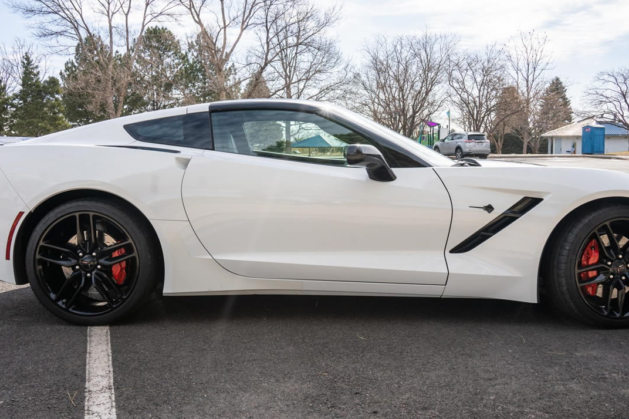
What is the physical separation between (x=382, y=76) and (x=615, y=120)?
842 inches

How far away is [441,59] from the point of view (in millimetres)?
40078

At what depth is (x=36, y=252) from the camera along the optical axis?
10.4 ft

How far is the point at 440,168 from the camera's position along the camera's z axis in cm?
305

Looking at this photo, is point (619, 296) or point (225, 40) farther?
point (225, 40)

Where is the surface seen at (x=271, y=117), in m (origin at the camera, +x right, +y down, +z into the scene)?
(-0.25, -0.55, 3.23)

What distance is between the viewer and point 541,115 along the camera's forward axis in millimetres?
53268

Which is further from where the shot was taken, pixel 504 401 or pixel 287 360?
pixel 287 360

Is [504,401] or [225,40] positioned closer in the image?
[504,401]

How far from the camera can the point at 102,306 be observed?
327cm

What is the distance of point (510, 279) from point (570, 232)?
1.36 feet

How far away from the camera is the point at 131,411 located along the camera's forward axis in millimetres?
2177

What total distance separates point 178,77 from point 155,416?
37.0 m

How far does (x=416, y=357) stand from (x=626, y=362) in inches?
38.1

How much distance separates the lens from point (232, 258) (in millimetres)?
3084

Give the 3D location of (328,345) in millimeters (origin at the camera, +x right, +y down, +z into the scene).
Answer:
(74, 701, 2856)

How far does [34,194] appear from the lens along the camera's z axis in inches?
125

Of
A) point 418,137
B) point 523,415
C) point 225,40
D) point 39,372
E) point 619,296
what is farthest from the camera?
point 418,137

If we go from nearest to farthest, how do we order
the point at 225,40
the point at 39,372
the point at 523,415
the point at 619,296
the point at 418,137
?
the point at 523,415 < the point at 39,372 < the point at 619,296 < the point at 225,40 < the point at 418,137

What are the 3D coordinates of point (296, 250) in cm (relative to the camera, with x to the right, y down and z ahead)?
(-10, 22, 305)

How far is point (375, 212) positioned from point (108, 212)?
150 cm

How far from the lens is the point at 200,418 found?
2.10 m

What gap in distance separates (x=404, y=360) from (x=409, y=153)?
1.13m
